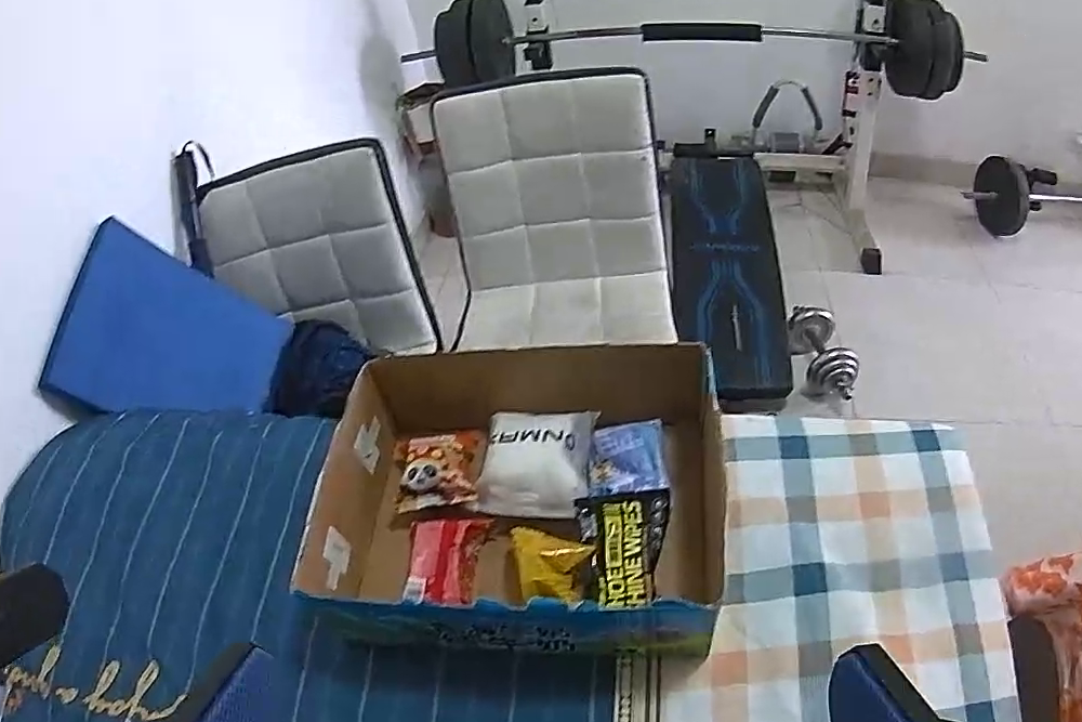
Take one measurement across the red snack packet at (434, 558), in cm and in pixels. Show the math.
Actual size ≈ 6.2 cm
Endpoints: (410, 555), (477, 564)
Size in pixels = √((477 − 410)² + (564 − 555)²) = 68 px
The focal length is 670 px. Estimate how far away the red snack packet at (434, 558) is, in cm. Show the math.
Distance = focal length × actual size / size in pixels = 670 × 6.2 / 68 = 61.1 cm
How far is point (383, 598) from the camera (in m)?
0.616
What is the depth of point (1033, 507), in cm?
133.3
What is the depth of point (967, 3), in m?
1.524
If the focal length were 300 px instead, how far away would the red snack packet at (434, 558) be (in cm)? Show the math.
Distance = focal length × actual size / size in pixels = 300 × 6.2 / 68 = 27.4 cm
